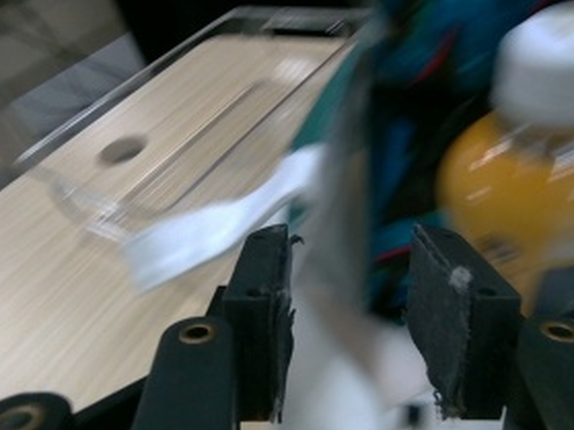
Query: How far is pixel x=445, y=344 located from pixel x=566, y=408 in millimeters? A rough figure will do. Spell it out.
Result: Thirty-one millimetres.
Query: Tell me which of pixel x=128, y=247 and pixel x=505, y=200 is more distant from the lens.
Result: Pixel x=128, y=247.
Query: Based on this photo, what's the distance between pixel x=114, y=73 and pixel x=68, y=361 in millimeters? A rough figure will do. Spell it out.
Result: One thousand six hundred twenty-three millimetres.
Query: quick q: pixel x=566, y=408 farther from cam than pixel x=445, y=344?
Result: Nope.
